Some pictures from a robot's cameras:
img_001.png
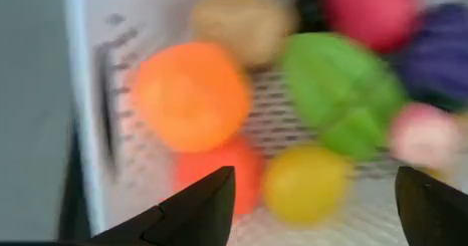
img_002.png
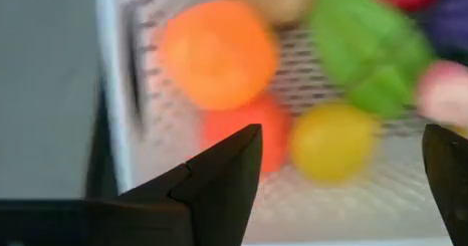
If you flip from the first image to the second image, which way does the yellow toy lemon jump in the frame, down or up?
Up.
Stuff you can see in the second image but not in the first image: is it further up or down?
Down.
